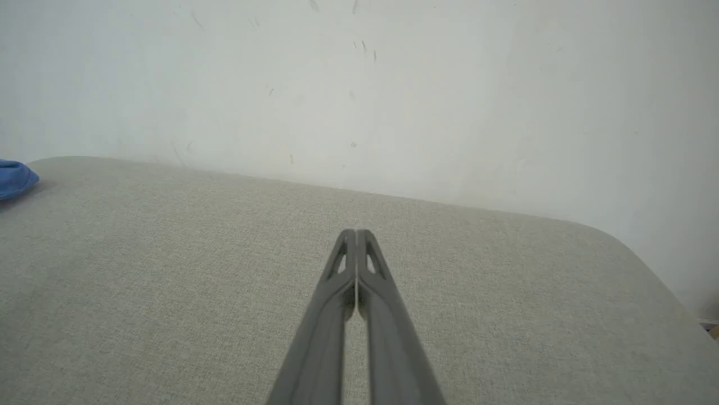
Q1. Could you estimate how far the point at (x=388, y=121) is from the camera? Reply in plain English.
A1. Its depth is about 49.3 cm.

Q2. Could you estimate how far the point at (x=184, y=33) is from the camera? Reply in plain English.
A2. Its depth is about 46.1 cm.

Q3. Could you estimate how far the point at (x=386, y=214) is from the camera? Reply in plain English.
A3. Its depth is about 40.4 cm.

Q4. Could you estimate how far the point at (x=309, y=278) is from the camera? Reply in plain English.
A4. Its depth is about 28.1 cm.

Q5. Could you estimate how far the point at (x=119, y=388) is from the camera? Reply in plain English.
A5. Its depth is about 19.0 cm.

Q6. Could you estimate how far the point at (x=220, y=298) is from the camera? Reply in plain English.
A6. Its depth is about 25.2 cm.

